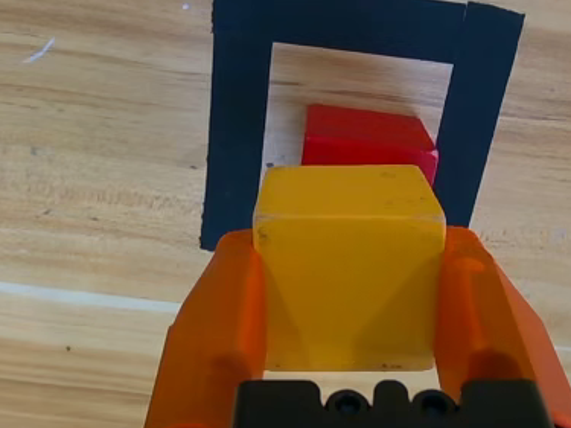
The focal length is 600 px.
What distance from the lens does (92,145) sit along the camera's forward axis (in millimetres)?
223

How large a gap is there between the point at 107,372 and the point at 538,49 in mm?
218

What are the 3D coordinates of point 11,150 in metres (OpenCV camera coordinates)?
(-0.101, -0.024, 0.225)

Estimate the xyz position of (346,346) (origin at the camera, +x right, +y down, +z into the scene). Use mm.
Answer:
(14, 31, 139)

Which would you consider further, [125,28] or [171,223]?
[171,223]

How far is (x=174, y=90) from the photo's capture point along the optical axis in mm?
212

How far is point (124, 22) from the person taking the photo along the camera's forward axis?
20.3 centimetres

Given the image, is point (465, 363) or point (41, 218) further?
point (41, 218)

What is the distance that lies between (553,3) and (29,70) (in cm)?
18.0

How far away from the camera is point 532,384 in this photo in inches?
3.16

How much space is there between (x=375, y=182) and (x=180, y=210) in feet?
0.357

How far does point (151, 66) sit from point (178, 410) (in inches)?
5.72

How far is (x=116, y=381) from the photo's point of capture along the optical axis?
0.884 ft

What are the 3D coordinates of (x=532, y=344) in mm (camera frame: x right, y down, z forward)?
(42, 22, 99)

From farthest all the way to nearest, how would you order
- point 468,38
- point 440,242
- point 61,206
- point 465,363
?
point 61,206, point 468,38, point 440,242, point 465,363

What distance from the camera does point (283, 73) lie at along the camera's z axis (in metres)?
0.207

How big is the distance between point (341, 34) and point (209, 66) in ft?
0.153

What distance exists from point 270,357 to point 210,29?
0.379ft

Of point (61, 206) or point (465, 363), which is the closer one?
point (465, 363)

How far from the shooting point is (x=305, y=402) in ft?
0.259

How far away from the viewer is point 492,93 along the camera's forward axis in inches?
8.07

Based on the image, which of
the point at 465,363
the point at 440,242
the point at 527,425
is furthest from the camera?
the point at 440,242

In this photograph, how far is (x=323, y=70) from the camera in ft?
0.676
